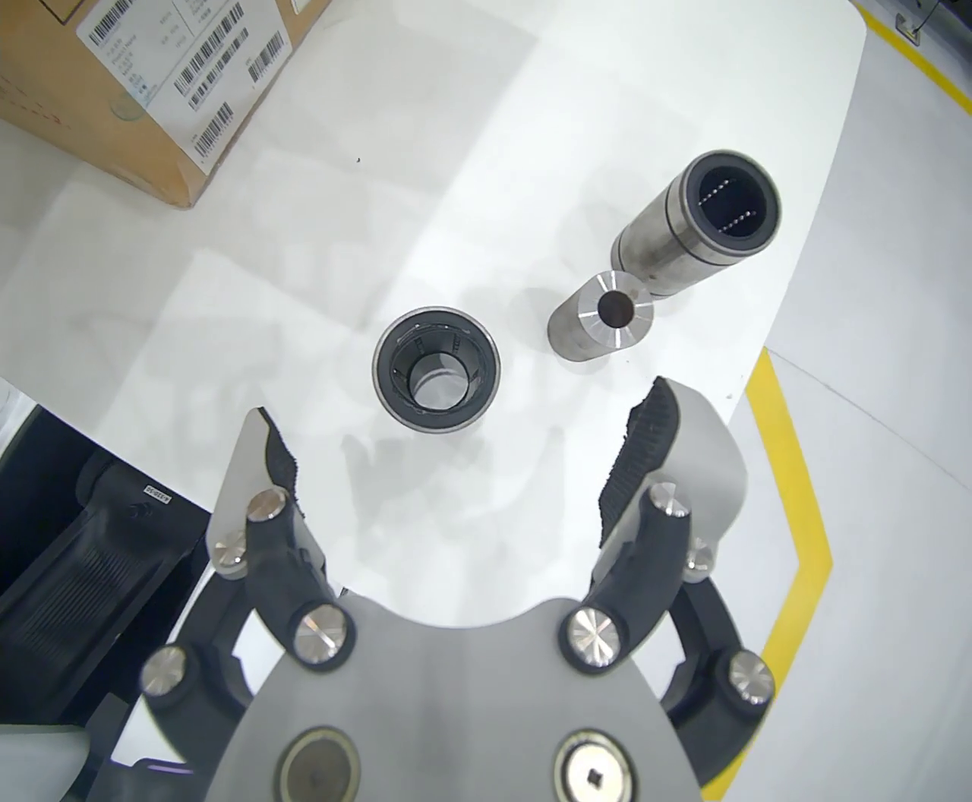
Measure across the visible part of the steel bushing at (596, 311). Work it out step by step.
Physical size ≈ 3.4 cm
Endpoints: (583, 284), (616, 350)
Apparent size = √((616 − 583)² + (350 − 284)²) = 74 px
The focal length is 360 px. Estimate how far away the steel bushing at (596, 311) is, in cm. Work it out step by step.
Depth = focal length × physical size ÷ apparent size = 360 × 3.4 ÷ 74 = 16.5 cm
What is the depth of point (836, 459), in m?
0.828
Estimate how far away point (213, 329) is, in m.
0.206
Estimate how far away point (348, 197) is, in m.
0.217
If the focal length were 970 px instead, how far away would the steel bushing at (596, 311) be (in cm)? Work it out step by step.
Depth = focal length × physical size ÷ apparent size = 970 × 3.4 ÷ 74 = 44.6 cm
